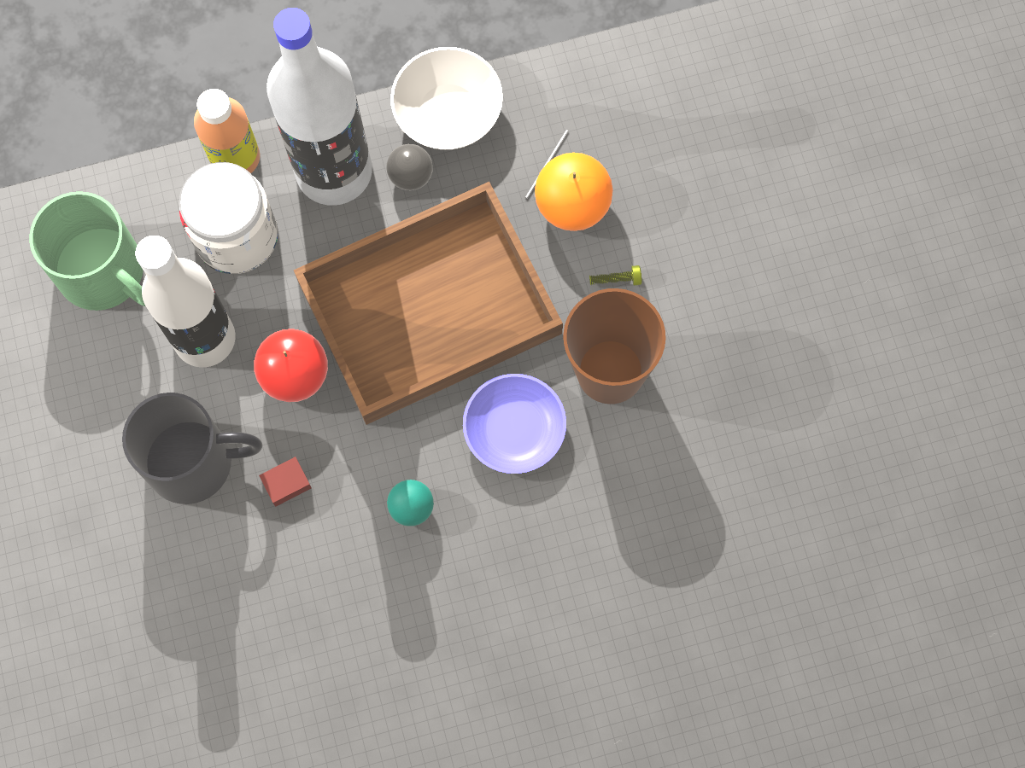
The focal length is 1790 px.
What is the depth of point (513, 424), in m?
1.685
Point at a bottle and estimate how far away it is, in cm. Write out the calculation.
Position in the image: (184, 305)
Opposite edges: (153, 318), (209, 282)
Apparent size = sqrt((209 - 153)**2 + (318 - 282)**2) = 67 px
Physical size ~ 5.8 cm
Depth = focal length * physical size / apparent size = 1790 * 5.8 / 67 = 155.0 cm
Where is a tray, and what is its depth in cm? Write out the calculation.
Position in the image: (428, 302)
Opposite edges: (330, 347), (527, 255)
Apparent size = sqrt((527 - 330)**2 + (347 - 255)**2) = 217 px
Physical size ~ 20.5 cm
Depth = focal length * physical size / apparent size = 1790 * 20.5 / 217 = 169.1 cm
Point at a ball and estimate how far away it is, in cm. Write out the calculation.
Position in the image: (410, 503)
Opposite edges: (394, 486), (426, 519)
Apparent size = sqrt((426 - 394)**2 + (519 - 486)**2) = 46 px
Physical size ~ 4.2 cm
Depth = focal length * physical size / apparent size = 1790 * 4.2 / 46 = 163.4 cm
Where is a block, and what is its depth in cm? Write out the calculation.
Position in the image: (285, 481)
Opposite edges: (266, 490), (303, 472)
Apparent size = sqrt((303 - 266)**2 + (490 - 472)**2) = 41 px
Physical size ~ 3.8 cm
Depth = focal length * physical size / apparent size = 1790 * 3.8 / 41 = 165.9 cm
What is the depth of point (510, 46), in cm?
279.4
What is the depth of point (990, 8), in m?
1.803
